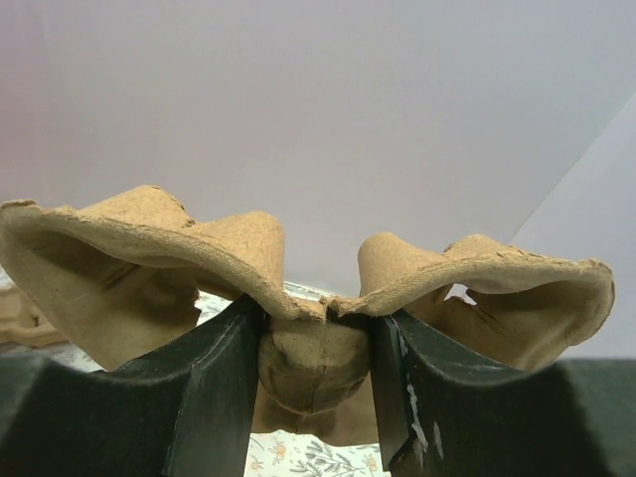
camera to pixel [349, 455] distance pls Somewhere near 57.2 cm.
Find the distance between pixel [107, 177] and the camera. About 68.1 cm from the camera.
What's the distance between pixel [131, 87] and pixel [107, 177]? That's roughly 17.9 cm.
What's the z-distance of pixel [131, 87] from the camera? 58.1 cm.
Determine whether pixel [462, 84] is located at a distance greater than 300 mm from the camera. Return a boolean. true
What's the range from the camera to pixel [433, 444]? Roughly 6.4 cm from the viewpoint.
